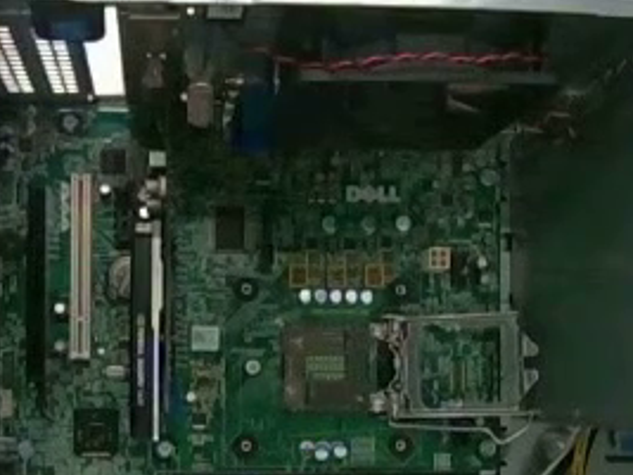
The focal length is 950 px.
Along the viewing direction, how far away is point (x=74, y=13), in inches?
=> 12.2 in
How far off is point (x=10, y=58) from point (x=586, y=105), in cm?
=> 23.7 cm
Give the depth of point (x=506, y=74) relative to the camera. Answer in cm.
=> 33.4 cm
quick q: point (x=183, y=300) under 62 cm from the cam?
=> Yep
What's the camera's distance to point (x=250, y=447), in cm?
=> 44.2 cm
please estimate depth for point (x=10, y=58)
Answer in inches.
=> 15.3 in
